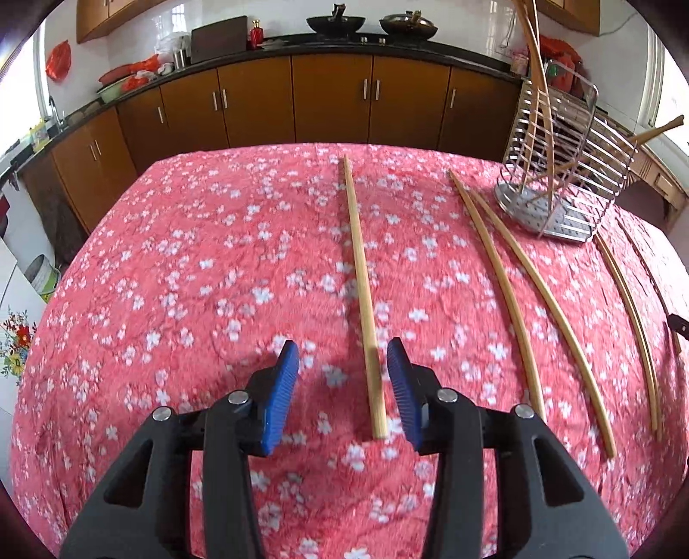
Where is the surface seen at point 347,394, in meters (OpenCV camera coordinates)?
(0.002, 0.055, 0.117)

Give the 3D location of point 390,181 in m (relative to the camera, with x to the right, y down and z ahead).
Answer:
(0.045, -0.094, 0.240)

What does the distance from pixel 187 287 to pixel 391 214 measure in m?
0.162

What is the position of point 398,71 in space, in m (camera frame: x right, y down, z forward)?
(0.257, -0.971, 0.939)

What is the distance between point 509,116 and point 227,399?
162.9 cm

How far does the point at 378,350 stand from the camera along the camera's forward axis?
0.133 meters

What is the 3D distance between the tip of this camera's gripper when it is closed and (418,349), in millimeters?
40

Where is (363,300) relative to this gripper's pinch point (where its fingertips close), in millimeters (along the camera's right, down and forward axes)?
(11, -23, 19)

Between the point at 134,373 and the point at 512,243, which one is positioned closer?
the point at 134,373

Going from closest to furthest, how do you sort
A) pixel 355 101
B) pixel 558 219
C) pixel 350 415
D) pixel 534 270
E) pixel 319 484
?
pixel 319 484
pixel 350 415
pixel 534 270
pixel 558 219
pixel 355 101

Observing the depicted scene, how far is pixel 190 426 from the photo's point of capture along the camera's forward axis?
0.065 meters

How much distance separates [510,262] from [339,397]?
0.532 feet

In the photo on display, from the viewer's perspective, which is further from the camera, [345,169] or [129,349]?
[345,169]

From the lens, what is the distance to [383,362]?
128 mm

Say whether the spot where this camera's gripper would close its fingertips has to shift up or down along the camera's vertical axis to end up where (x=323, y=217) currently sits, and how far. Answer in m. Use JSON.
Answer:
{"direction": "up", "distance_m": 0.082}

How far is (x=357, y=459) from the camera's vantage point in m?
0.097

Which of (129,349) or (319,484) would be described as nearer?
(319,484)

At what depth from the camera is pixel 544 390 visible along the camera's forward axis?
113 mm

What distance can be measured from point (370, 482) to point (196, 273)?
162 millimetres

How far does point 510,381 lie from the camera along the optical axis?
0.119 m

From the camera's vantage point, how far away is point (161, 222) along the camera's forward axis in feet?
0.651

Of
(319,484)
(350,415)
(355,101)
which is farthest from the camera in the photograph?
(355,101)

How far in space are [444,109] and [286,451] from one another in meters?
1.453

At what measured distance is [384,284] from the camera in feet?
0.527

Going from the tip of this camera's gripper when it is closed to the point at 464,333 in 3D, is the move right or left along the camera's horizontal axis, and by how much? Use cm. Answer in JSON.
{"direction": "right", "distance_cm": 7.0}

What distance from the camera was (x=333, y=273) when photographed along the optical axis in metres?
0.165

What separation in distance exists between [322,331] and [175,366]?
8.6 centimetres
